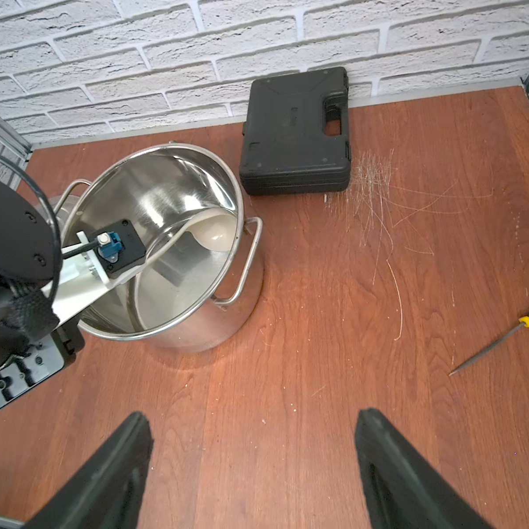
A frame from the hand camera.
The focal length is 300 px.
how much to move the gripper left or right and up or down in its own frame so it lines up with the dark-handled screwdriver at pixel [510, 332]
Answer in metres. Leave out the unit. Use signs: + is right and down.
[0.33, 0.16]
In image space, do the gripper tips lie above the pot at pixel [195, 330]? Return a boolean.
false
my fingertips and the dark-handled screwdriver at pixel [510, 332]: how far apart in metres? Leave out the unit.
0.45
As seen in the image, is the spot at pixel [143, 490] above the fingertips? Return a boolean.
false
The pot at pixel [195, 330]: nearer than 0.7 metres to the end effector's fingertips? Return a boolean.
true
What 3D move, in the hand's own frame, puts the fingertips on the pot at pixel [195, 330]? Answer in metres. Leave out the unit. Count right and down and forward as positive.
[-0.08, 0.15, 0.23]
